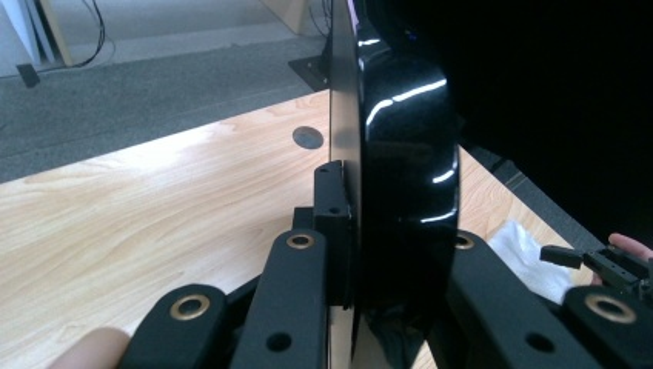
Please compare the spot at x=239, y=165 and the board at x=408, y=154 and say which is nearer to the camera.
Answer: the board at x=408, y=154
What's the length of the vector from the spot at x=239, y=165 to the board at x=408, y=154?
Answer: around 416mm
Quick one: the spot at x=261, y=143 or the spot at x=130, y=291, which is farther out from the camera?
Answer: the spot at x=261, y=143
Distance of the spot at x=262, y=25 from the lens?
Answer: around 1862mm
For this image, determine the depth of the spot at x=70, y=328.
Answer: around 294mm
How far back from the lens is the spot at x=282, y=160?
Answer: around 476mm
Kindly provide the distance between the spot at x=262, y=25 and the spot at x=261, y=143.
Answer: around 1631mm
